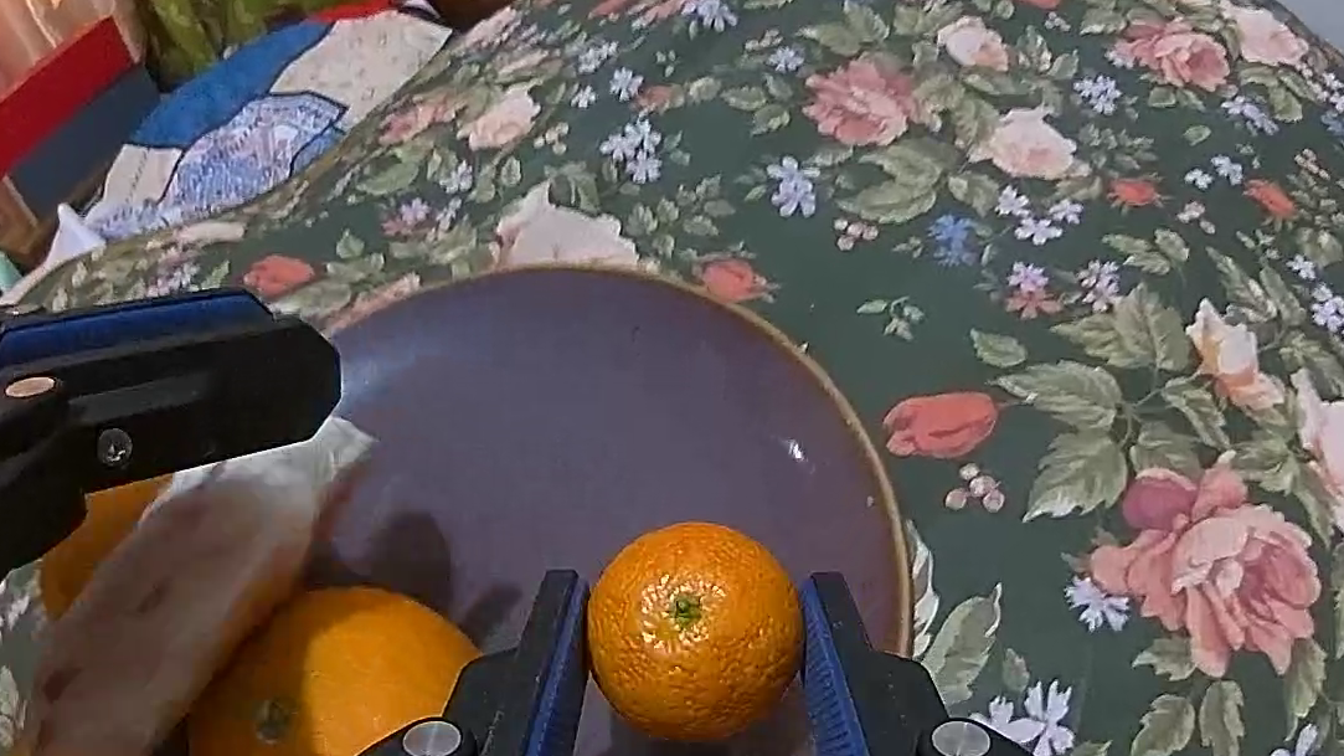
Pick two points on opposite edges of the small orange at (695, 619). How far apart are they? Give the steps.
Actual size ≈ 3.2 cm
Endpoints: (689, 741), (700, 523)
Size in the image = √((700 − 689)² + (741 − 523)²) = 218 px
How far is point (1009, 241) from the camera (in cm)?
22.8
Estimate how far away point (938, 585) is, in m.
0.149
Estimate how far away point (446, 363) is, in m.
0.204
